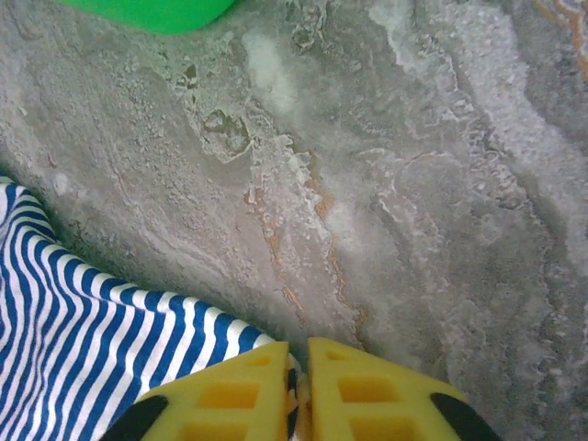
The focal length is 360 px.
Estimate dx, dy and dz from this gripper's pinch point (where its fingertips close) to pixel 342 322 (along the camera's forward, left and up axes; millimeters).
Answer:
(6, -12, 7)

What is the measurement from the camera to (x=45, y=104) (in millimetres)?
173

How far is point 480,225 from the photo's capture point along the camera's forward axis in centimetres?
8.6

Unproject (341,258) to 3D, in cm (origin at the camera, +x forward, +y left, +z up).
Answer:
(10.1, -1.3, -1.1)

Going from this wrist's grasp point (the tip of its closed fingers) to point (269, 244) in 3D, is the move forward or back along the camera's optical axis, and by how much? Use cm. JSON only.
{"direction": "forward", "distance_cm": 1.8}

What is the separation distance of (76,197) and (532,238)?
0.555ft

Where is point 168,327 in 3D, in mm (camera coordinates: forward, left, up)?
(122, 43, -36)

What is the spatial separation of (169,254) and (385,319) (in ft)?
0.260

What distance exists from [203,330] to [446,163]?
87 millimetres

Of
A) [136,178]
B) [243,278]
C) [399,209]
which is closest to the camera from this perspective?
[399,209]

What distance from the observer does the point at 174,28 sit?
12.2cm

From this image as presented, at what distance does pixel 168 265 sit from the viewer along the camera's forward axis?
0.130 metres

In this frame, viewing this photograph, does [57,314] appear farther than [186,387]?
Yes

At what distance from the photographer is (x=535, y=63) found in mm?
82

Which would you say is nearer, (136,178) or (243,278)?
(243,278)

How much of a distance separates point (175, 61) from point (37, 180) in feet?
0.319

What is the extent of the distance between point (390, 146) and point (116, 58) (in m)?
0.125

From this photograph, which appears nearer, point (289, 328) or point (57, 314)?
point (289, 328)

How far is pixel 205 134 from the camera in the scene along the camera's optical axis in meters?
0.126

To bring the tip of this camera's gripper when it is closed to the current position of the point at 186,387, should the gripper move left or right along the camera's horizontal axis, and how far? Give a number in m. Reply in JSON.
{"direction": "left", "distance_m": 0.022}

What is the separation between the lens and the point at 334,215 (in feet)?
0.336

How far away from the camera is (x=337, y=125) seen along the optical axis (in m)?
0.104

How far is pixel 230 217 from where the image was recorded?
0.390ft

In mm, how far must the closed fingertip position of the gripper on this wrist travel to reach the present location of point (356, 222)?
39

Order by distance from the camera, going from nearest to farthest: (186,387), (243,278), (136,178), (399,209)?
(186,387), (399,209), (243,278), (136,178)

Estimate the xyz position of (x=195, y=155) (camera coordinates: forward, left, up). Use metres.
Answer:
(0.127, 0.036, 0.023)

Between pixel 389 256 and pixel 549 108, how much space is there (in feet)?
0.164
